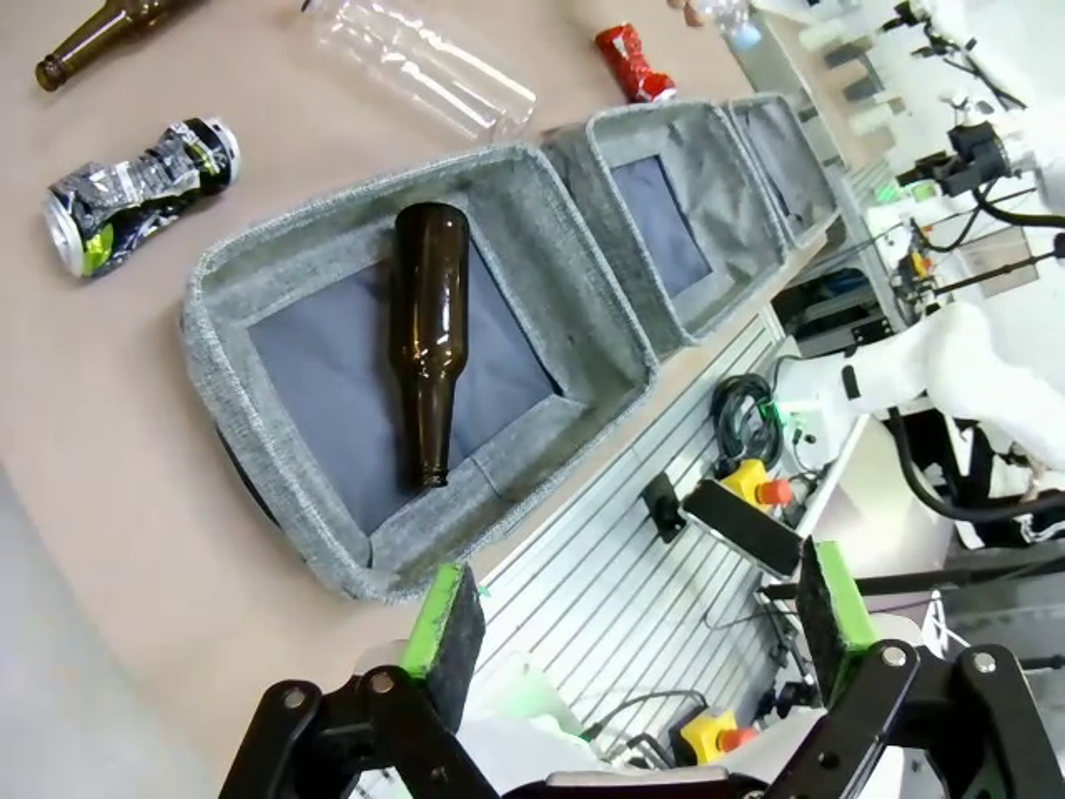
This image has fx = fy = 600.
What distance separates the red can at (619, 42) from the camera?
65.5 cm
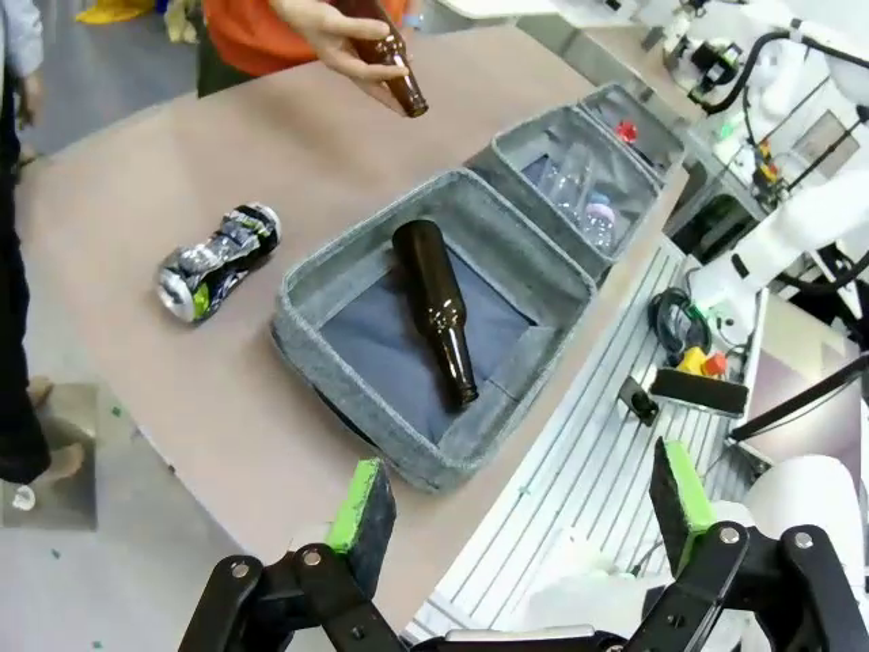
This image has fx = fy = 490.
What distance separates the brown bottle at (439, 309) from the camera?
47.8 cm
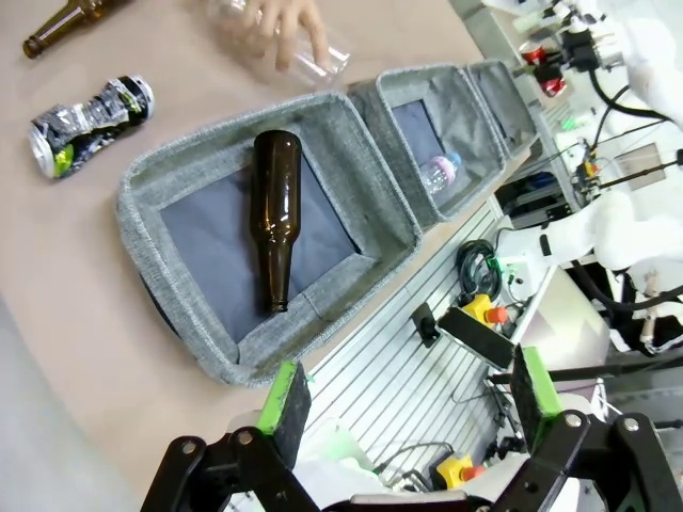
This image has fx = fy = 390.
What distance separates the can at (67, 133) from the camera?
27.4 cm
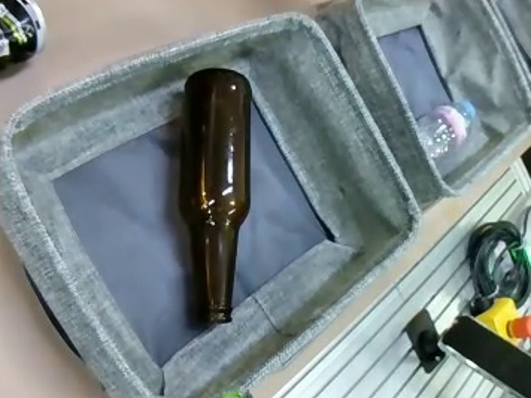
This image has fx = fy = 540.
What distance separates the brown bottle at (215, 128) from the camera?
39.9 cm
